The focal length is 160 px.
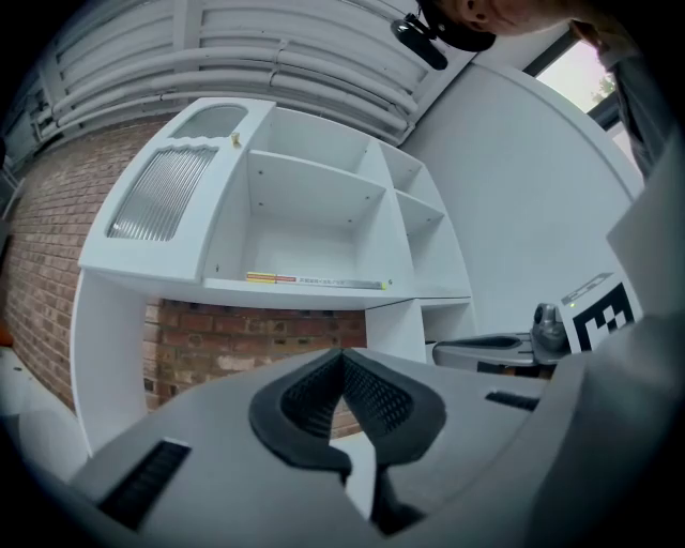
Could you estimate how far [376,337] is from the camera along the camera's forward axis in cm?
45.8

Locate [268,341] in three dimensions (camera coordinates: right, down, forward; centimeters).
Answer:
(-23.4, 22.8, 46.7)

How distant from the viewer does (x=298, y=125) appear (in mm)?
472

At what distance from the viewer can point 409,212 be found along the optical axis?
541 millimetres

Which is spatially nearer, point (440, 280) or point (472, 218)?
point (440, 280)

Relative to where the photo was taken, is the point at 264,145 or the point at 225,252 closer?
the point at 225,252

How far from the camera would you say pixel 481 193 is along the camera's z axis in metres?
0.669

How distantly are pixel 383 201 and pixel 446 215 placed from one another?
30.7 centimetres

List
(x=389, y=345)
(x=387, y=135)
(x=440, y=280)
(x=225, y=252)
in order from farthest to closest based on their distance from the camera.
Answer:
1. (x=387, y=135)
2. (x=440, y=280)
3. (x=389, y=345)
4. (x=225, y=252)

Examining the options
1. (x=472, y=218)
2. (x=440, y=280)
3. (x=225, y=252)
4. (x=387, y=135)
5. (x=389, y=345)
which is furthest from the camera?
(x=387, y=135)

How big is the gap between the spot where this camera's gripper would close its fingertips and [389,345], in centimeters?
34.7

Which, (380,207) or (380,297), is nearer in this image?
(380,297)

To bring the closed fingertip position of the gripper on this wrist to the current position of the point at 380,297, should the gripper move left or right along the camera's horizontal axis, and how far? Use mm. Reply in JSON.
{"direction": "right", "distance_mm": 70}

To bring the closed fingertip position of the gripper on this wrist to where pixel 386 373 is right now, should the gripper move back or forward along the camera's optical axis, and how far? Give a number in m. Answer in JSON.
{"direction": "back", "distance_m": 0.037}

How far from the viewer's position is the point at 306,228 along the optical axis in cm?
57.0

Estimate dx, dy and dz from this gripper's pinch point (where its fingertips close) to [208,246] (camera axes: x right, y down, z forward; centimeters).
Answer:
(-22.1, -9.3, 10.5)

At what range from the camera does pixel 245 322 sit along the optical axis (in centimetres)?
45.7

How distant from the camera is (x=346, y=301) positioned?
13.35 inches

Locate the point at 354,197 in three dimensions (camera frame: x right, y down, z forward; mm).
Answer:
(43, -229, 474)

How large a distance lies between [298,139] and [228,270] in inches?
22.27

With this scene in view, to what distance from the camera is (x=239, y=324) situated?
0.447m

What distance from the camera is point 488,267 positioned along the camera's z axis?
642 mm

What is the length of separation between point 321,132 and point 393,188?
377 millimetres

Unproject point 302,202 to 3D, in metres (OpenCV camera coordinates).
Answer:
(-0.122, -0.217, 0.480)

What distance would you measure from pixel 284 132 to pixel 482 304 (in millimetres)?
1182

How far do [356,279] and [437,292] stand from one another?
27.8 centimetres

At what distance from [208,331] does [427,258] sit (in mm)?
835
